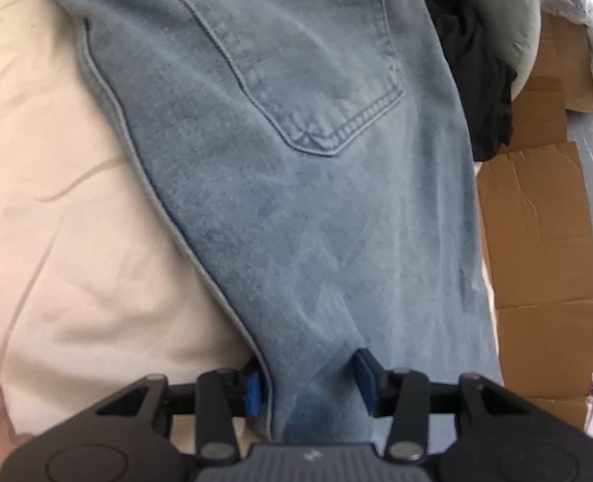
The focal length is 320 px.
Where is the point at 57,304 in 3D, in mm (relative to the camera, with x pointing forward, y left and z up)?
(97, 93, -22)

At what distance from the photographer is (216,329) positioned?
0.441 ft

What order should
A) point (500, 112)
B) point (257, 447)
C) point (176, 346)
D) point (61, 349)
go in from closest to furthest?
1. point (257, 447)
2. point (61, 349)
3. point (176, 346)
4. point (500, 112)

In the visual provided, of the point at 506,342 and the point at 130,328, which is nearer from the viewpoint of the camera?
the point at 130,328

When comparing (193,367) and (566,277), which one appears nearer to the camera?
(193,367)

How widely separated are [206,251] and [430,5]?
35.9cm

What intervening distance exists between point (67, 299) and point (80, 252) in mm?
19

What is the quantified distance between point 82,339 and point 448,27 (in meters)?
0.41

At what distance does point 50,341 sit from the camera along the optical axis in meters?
0.09

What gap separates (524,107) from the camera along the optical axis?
469 mm

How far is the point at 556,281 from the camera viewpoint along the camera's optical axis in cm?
43.8

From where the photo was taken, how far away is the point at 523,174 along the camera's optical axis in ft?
1.62

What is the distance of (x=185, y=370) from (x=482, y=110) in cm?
36.6

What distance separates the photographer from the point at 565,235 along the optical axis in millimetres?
429

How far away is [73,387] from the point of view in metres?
0.10

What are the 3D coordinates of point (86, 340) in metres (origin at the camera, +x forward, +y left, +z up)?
(0.104, 0.085, -0.038)

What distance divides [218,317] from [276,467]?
89 millimetres

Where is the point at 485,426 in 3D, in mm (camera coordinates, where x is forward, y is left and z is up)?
(57, -45, -43)

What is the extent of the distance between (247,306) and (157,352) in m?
0.05

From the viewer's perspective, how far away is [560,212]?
437 millimetres

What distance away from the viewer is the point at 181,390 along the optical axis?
3.53 inches

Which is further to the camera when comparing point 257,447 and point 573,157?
point 573,157

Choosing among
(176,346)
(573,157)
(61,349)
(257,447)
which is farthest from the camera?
(573,157)
